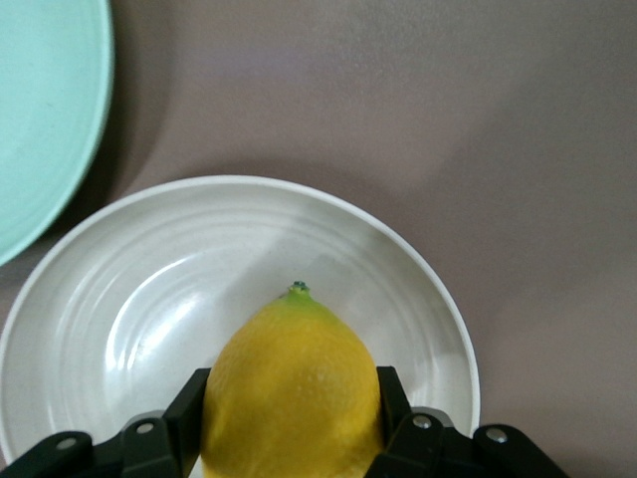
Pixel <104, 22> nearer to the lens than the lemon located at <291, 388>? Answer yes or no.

no

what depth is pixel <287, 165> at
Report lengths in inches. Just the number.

6.3

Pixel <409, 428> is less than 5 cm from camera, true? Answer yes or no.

no

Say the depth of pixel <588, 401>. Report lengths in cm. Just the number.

18.1

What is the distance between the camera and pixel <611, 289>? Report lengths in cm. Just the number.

17.0

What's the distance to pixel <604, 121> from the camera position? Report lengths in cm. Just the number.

15.7

